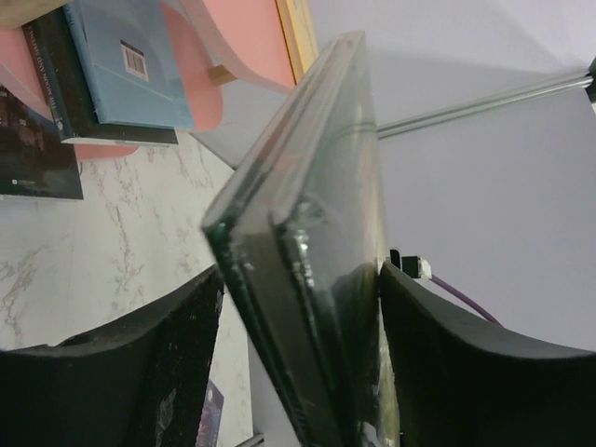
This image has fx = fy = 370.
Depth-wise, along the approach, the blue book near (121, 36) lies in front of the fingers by 0.287 m.
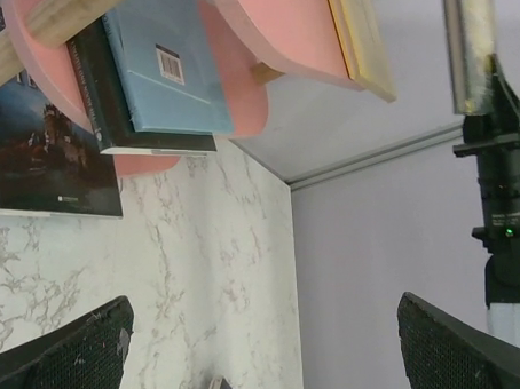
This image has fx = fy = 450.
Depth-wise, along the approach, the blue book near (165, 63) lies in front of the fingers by 0.320 m.
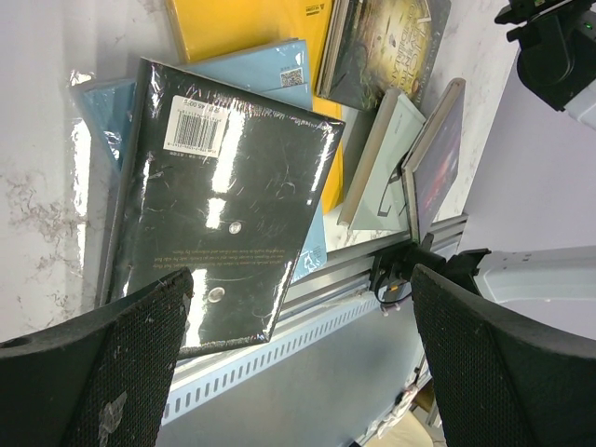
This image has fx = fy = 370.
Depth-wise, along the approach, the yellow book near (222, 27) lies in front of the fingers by 0.170 m.
